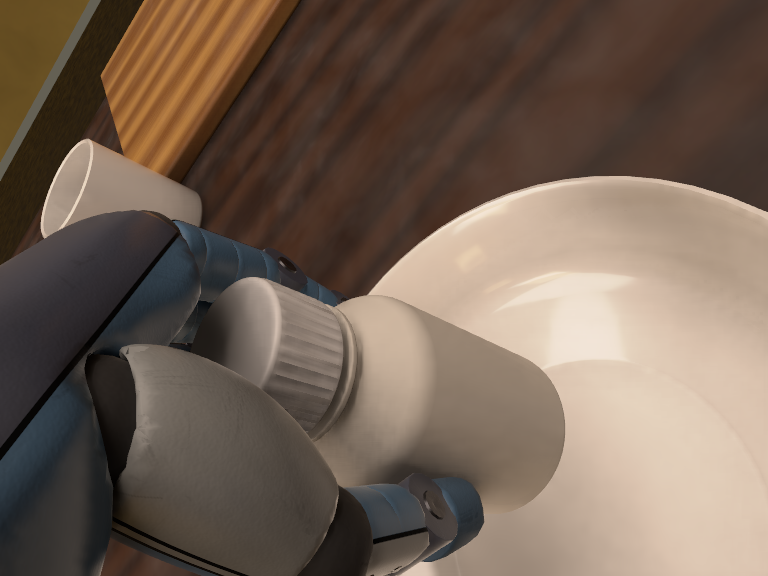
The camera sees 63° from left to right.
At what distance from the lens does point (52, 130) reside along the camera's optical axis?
4.690 meters

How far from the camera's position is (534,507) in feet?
0.776

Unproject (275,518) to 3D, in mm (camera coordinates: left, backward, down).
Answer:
(14, -83, 30)

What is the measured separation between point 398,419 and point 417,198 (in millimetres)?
235

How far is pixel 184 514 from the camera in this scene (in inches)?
3.01

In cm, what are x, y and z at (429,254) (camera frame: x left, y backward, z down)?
(-1.8, -25.2, -1.3)

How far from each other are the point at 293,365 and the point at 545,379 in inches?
3.15

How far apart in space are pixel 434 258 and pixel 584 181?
69mm

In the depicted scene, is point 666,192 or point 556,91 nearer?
point 666,192

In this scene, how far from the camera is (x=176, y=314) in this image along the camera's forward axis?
0.327ft

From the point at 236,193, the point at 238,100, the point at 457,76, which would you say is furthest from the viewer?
the point at 238,100

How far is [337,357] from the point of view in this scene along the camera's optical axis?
0.118 meters

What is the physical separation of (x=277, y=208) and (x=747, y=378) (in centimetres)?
32.0

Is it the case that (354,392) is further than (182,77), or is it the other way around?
(182,77)

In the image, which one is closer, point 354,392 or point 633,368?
point 354,392

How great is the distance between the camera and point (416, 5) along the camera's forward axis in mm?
401

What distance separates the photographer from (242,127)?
1.696ft

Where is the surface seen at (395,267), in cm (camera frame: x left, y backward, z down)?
(-0.5, -25.7, -0.8)

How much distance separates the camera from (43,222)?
0.487 meters

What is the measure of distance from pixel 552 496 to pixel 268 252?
14.9cm

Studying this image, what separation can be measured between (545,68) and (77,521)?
0.983ft

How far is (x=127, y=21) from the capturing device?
13.788 feet

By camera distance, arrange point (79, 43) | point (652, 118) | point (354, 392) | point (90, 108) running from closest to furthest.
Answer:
point (354, 392) → point (652, 118) → point (90, 108) → point (79, 43)
